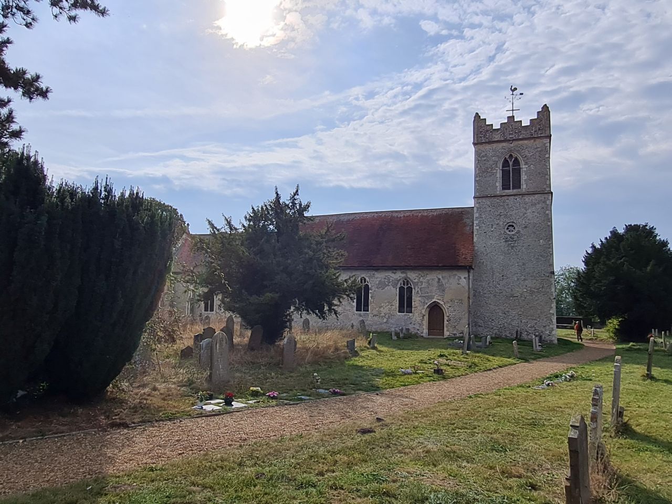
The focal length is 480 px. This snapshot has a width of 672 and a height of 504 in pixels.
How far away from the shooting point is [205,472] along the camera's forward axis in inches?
195

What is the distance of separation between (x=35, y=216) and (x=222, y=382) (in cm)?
490

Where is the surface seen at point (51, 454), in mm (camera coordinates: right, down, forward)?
(-3378, 2405, 5660)

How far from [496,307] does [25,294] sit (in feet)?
72.7

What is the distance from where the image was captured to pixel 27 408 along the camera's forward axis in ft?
23.9

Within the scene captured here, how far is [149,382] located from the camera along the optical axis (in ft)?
31.0

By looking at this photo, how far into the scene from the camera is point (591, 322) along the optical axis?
129ft

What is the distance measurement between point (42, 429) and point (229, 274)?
917 centimetres

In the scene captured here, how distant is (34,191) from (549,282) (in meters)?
22.8

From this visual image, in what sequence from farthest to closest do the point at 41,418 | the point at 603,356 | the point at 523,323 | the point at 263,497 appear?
the point at 523,323 > the point at 603,356 > the point at 41,418 > the point at 263,497

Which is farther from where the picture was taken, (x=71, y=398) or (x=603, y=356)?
(x=603, y=356)

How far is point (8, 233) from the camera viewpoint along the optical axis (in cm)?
662

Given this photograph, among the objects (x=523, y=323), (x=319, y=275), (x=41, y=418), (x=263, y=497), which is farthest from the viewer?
(x=523, y=323)

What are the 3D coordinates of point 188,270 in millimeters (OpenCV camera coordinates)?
(-4703, 578, 15211)

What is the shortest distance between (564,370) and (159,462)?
39.8 ft

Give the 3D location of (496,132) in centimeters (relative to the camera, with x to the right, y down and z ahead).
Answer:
(869, -647, 2581)

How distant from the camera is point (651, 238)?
2939 cm

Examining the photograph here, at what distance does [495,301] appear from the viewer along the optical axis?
81.2 feet

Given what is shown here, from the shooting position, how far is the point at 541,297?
23938mm

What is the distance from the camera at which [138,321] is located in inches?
323

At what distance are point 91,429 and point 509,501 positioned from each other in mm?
5560

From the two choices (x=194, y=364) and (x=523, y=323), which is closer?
(x=194, y=364)

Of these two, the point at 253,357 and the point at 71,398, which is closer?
the point at 71,398
